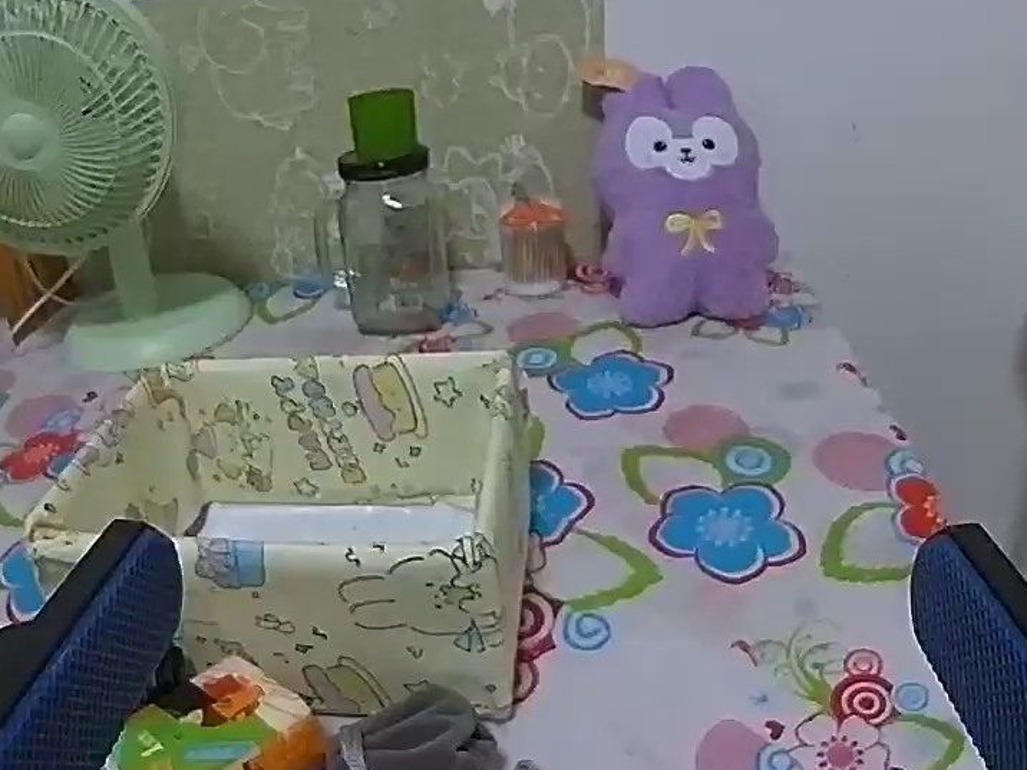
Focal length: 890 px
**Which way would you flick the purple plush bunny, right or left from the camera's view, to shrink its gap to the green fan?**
left

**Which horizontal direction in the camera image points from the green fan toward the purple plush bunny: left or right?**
right

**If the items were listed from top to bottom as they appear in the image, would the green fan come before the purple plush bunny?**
yes

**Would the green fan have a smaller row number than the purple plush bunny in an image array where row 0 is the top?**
yes

